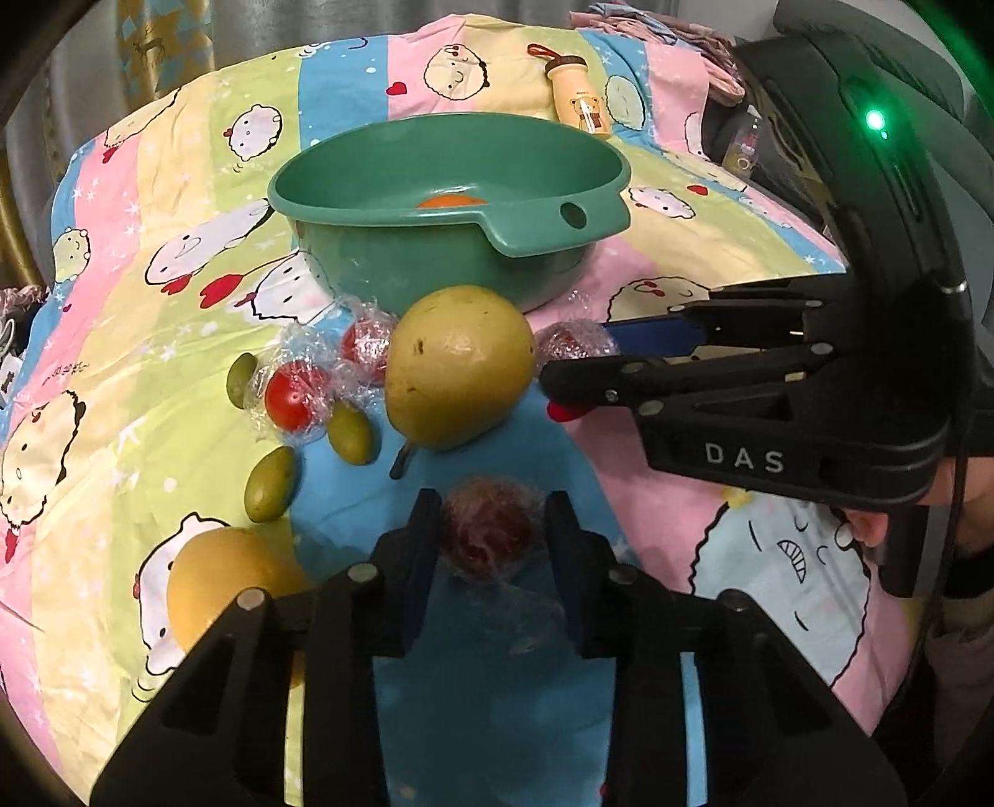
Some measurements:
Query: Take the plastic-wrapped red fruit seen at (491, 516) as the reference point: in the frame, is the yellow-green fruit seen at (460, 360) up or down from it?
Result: up
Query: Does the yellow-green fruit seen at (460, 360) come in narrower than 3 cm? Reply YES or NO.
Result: NO
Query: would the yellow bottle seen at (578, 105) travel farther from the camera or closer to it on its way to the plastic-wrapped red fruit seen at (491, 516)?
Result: closer
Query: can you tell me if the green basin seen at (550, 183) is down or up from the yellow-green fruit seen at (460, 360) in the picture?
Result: up
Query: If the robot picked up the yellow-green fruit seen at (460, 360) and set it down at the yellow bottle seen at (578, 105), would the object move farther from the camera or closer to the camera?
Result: farther
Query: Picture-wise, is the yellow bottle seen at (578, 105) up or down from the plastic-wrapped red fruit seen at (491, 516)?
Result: up
